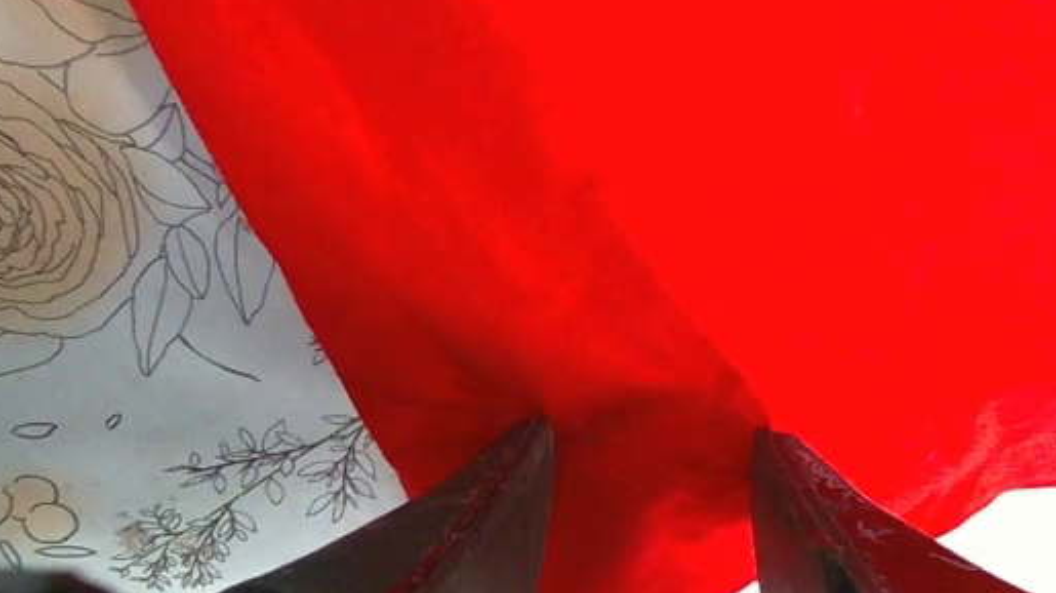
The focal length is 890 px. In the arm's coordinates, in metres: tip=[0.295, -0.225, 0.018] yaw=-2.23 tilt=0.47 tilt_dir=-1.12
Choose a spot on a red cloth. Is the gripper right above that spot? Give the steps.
Red cloth: at (968, 156)
Where the gripper would land: (645, 441)
Offset right in the picture: about 0.054 m
Offset up in the picture: about 0.047 m
Picture right, in the arm's axes = (cos(yaw), sin(yaw)) = (cos(-2.23), sin(-2.23)) = (-0.612, -0.790)
Picture up, in the arm's axes = (-sin(yaw), cos(yaw)) = (0.790, -0.612)
Move = offset right * picture right + offset up * picture up = 0.054 * (-0.612, -0.790) + 0.047 * (0.790, -0.612) = (0.004, -0.071) m
Goal = tip + move = (0.295, -0.225) + (0.004, -0.071) = (0.299, -0.296) m
Distance to move = sqrt(0.004^2 + (-0.071)^2) = 0.071 m
Lined up (within 0.02 m)? 0.071 >= 0.02, so no
